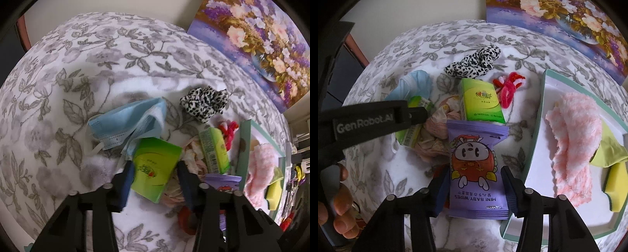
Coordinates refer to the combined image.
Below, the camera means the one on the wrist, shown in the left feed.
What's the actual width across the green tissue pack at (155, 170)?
That'd be about 4.4 cm.

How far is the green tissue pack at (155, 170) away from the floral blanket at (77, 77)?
Looks like 18.1 cm.

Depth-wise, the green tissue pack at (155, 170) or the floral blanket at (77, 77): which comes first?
The green tissue pack is closer.

